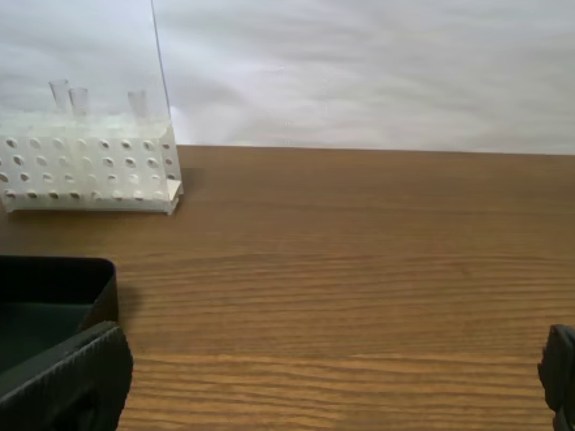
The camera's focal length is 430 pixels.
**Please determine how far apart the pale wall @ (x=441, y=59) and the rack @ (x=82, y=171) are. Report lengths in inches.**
18 in.

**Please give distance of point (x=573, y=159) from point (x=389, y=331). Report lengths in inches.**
19 in.

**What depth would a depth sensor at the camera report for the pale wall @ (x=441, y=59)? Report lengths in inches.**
22 in.

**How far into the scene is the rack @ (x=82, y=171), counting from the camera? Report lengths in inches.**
18 in.

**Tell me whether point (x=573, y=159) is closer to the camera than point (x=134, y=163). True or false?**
False.

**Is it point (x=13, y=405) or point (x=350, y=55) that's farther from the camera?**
Point (x=350, y=55).

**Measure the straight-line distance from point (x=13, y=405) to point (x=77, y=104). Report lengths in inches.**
25 in.

